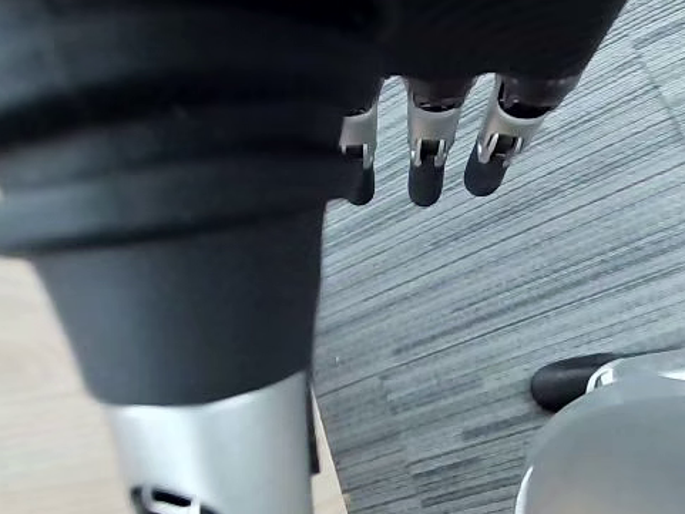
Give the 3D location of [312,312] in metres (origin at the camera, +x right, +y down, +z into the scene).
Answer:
(-0.005, 0.009, 0.069)

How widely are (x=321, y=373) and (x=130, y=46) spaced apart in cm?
66.7

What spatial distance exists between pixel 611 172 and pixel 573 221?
0.256ft

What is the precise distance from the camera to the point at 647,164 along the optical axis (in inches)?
21.57

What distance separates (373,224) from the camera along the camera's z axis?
27.74 inches

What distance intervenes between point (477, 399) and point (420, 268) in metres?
0.21

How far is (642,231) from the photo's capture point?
0.53m

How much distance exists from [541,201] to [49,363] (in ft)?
1.93

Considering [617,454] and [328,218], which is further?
[328,218]

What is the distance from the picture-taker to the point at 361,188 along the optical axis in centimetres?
16.5

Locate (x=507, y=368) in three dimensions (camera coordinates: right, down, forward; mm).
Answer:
(224, 150, 556)

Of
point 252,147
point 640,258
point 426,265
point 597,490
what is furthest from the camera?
point 426,265

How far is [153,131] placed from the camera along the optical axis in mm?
50

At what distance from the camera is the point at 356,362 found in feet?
2.15

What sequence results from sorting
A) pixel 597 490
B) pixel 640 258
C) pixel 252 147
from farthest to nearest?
pixel 640 258 → pixel 597 490 → pixel 252 147

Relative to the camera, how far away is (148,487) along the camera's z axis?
0.196 feet

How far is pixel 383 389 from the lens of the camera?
0.62 metres

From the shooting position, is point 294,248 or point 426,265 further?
point 426,265

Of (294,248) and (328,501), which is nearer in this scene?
(294,248)

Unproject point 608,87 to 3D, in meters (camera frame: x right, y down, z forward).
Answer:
(0.364, -0.230, 0.596)

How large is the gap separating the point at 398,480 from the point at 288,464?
0.60 metres

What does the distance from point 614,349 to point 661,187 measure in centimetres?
21.4

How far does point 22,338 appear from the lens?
0.31 m
